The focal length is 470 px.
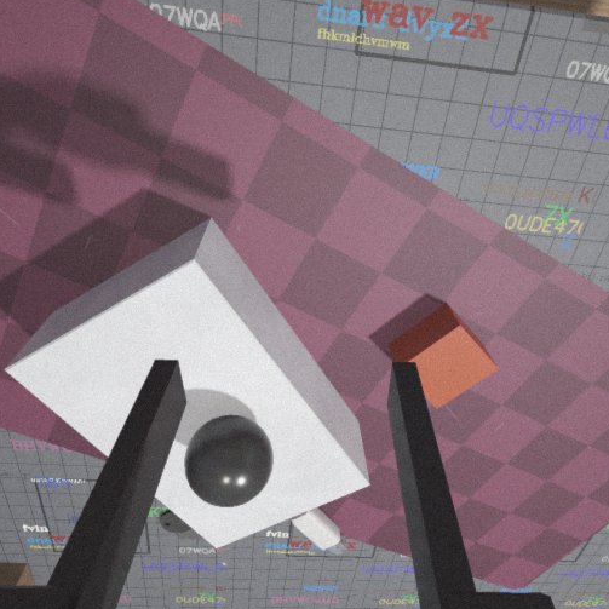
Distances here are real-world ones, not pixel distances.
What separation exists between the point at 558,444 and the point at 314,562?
0.685 ft

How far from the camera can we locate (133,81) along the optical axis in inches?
7.79

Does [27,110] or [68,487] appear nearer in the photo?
[27,110]

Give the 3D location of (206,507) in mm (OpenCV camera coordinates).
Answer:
(-54, 112, 256)

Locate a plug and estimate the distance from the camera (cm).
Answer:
[320,530], 32.7 cm

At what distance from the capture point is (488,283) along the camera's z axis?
0.250m

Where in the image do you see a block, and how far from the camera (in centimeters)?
[443, 355], 24.3 centimeters

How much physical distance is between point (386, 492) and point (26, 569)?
11.08 inches

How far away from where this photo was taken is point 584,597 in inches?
16.30

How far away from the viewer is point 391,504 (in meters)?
0.338

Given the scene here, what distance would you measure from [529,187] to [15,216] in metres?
0.247

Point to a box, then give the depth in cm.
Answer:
(220, 373), 21.1 cm

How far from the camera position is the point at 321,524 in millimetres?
326

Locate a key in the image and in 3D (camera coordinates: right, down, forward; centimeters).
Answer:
(173, 522), at (-9.4, 15.7, 33.6)

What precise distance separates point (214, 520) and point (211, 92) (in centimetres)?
22.0

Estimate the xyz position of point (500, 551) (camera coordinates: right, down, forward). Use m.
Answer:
(0.160, 0.201, 0.372)

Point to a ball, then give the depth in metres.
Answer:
[229, 461], 0.191 metres

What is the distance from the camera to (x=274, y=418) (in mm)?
225

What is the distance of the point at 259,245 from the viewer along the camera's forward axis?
0.772 feet

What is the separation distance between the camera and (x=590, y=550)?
1.239ft

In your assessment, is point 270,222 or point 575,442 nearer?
point 270,222
